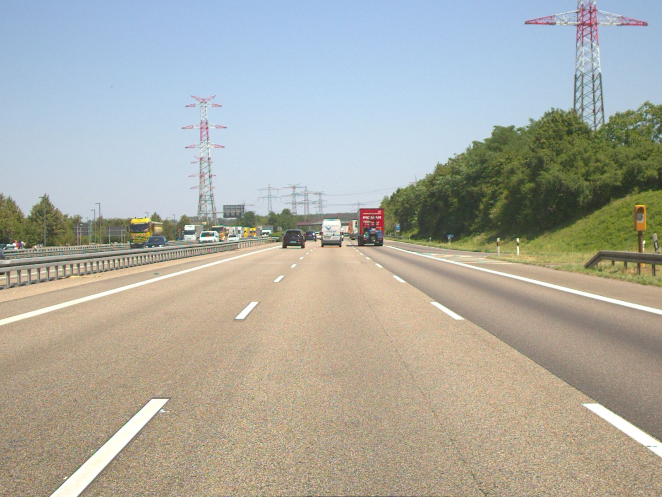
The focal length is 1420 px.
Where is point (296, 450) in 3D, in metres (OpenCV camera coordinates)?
(-0.24, 1.39, 9.86)

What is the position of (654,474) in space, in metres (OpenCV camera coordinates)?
(2.02, 1.41, 8.86)

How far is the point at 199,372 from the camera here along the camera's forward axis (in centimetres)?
1505

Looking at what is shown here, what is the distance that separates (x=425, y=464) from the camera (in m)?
9.25

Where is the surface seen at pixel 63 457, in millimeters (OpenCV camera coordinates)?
(-1786, 1382, 9490)

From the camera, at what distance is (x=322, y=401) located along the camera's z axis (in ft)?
41.2

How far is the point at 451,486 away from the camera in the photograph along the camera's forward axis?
27.8 feet

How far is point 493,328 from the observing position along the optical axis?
22.3m

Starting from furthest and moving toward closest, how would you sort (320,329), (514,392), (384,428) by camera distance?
(320,329) → (514,392) → (384,428)

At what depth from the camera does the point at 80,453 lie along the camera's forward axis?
960 cm

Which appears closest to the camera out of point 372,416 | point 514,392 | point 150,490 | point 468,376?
point 150,490

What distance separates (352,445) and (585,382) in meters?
4.81

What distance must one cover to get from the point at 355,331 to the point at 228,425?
10212 mm

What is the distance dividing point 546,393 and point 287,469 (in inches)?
194

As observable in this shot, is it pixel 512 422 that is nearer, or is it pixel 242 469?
pixel 242 469

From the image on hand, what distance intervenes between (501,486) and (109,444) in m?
3.19

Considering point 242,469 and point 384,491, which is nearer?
point 384,491

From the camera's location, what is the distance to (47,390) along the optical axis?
43.7 feet

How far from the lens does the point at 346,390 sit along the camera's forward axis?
44.2 feet

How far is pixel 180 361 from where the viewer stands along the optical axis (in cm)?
1628

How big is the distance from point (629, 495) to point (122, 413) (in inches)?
196

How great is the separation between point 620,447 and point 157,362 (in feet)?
24.3

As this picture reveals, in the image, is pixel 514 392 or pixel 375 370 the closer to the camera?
pixel 514 392
